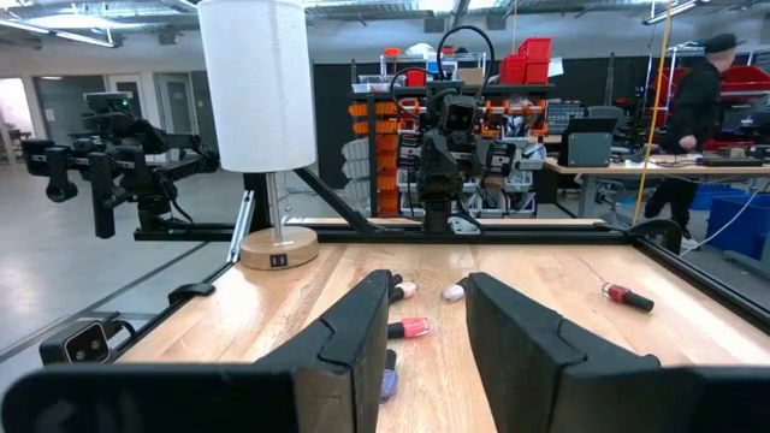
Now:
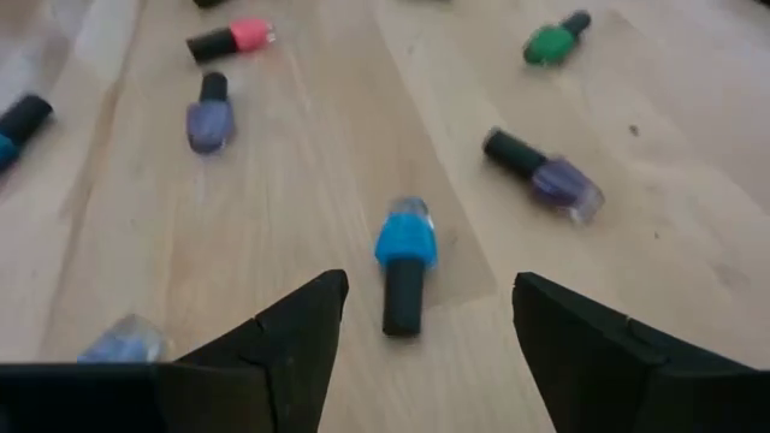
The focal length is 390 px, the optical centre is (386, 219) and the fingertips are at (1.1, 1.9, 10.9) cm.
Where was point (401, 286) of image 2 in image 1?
out of view
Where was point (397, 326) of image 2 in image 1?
out of view
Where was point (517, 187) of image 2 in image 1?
out of view
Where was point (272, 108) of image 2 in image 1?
[421, 379]
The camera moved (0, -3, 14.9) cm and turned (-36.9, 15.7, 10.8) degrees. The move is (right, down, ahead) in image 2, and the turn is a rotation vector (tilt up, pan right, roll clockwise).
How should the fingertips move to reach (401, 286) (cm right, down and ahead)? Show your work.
In image 1: out of view, so can't triangulate
Depth by eye: about 15.3 cm
Right of the camera = (x - centre x) * depth / focal length = (401 - 386) * 15.3 / 390 = 0.6 cm
Down from the camera = (y - centre y) * depth / focal length = (286 - 219) * 15.3 / 390 = 2.6 cm
From the fingertips = (right, down, depth) - fingertips = (0.6, 2.6, 15.3) - (1.1, 1.9, 10.9) = (-0.5, 0.7, 4.4) cm
Is that point where the fingertips would close? no
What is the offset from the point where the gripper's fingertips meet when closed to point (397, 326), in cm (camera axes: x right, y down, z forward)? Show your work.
In image 1: out of view, so can't triangulate
Depth by eye: about 14.6 cm
Right of the camera = (x - centre x) * depth / focal length = (397 - 386) * 14.6 / 390 = 0.4 cm
Down from the camera = (y - centre y) * depth / focal length = (326 - 219) * 14.6 / 390 = 4.0 cm
From the fingertips = (right, down, depth) - fingertips = (0.4, 4.0, 14.6) - (1.1, 1.9, 10.9) = (-0.7, 2.1, 3.7) cm
Is that point where the fingertips would close? no
